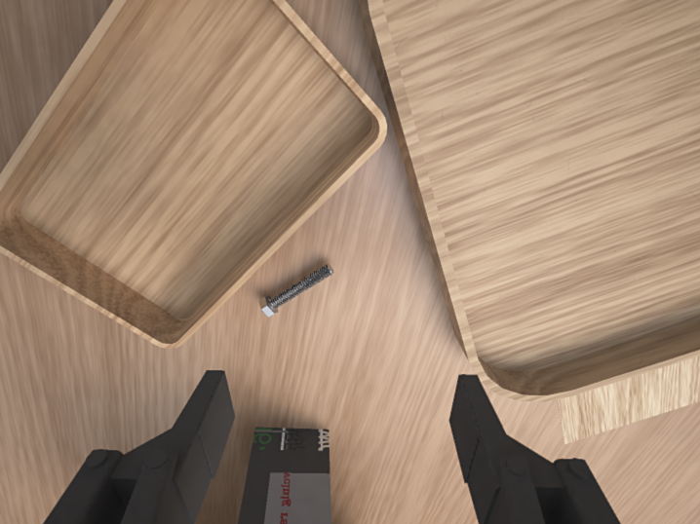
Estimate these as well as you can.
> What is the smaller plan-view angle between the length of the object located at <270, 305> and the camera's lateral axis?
33 deg
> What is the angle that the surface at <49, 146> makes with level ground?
90 deg
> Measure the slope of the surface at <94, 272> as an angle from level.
89 deg
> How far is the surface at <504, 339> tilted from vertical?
90 deg
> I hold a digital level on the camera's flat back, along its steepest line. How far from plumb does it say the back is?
64 deg
